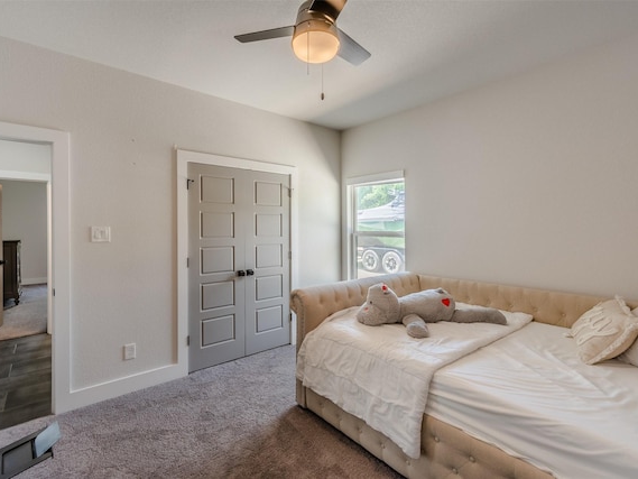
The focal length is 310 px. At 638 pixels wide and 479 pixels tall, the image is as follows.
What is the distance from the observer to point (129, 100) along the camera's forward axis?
98.5 inches

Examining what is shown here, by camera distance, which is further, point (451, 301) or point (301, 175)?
point (301, 175)

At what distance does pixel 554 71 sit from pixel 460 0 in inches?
48.9

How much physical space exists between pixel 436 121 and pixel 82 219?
10.9 ft

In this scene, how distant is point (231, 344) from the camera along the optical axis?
312 cm

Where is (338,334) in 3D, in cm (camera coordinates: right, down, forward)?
(12, 65, 209)

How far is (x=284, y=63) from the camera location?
2412 millimetres

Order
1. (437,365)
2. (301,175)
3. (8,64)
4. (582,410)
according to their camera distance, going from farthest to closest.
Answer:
(301,175)
(8,64)
(437,365)
(582,410)

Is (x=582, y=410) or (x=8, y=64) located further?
(x=8, y=64)

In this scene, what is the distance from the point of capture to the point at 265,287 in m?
3.40

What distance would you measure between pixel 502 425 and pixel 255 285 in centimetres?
248

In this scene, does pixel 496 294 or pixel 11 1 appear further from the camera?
pixel 496 294

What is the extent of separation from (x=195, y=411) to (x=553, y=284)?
2.95 meters

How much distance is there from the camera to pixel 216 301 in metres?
3.02

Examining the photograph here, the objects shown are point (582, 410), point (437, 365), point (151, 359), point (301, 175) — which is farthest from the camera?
point (301, 175)

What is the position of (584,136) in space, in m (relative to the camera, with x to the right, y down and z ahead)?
(1.96, -0.77, 2.36)

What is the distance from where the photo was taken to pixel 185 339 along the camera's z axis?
280 centimetres

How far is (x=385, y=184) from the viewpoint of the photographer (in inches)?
148

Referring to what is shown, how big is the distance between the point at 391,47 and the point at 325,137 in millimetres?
1808

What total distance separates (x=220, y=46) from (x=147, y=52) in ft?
1.85

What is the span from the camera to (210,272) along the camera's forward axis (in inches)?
117

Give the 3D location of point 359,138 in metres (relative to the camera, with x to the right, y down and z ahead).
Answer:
(0.50, -1.29, 3.94)

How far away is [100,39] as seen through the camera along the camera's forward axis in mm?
2062
